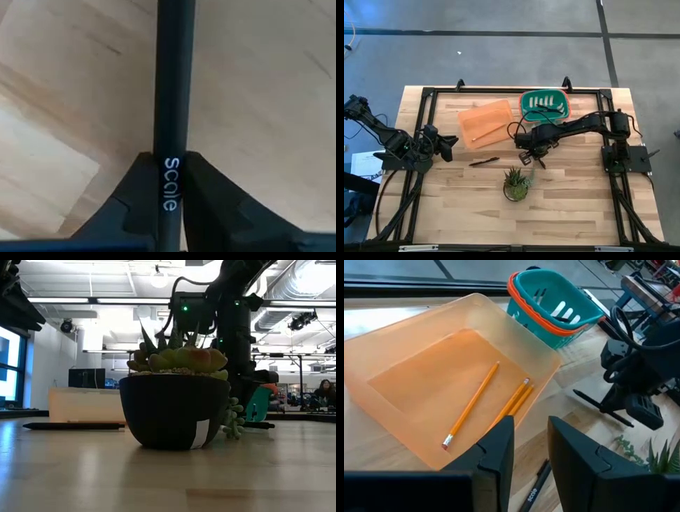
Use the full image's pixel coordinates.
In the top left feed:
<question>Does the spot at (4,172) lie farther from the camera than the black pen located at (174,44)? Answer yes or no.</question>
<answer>Yes</answer>
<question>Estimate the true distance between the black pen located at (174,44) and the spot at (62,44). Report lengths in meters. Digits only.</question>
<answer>0.04</answer>
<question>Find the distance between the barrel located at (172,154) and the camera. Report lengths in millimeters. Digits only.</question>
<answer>98</answer>
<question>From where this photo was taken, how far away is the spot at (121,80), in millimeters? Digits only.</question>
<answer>107</answer>
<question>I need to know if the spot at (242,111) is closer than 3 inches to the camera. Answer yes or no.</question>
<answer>No</answer>
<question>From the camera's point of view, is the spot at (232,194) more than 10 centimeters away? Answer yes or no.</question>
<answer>No</answer>
